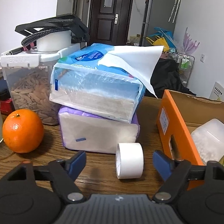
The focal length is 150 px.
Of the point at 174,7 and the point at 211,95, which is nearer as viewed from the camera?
the point at 211,95

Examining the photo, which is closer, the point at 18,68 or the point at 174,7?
the point at 18,68

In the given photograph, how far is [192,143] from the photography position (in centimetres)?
13.7

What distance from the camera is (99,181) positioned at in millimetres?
171

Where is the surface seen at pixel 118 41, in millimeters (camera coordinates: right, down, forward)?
(179, -2086, 4110)

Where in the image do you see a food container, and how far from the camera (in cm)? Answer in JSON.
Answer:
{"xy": [28, 78], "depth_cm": 19.4}

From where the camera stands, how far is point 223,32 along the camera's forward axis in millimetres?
1007

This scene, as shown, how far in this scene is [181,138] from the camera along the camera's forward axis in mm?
158

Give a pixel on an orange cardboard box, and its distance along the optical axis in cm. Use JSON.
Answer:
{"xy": [171, 123], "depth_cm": 20.0}

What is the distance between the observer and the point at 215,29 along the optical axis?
112.5 cm

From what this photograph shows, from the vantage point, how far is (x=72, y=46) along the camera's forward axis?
0.214 m

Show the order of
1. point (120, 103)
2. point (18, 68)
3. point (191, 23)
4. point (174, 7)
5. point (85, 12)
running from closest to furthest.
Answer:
point (120, 103), point (18, 68), point (191, 23), point (174, 7), point (85, 12)

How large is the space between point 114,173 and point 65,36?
0.206m

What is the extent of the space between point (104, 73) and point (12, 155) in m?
0.177

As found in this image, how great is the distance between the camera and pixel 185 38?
1857 mm

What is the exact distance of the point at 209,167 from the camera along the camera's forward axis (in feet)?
0.257

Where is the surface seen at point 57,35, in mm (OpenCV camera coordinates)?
(-81, -113, 190)

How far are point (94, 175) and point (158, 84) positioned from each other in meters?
1.243

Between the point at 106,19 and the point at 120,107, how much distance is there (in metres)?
4.468
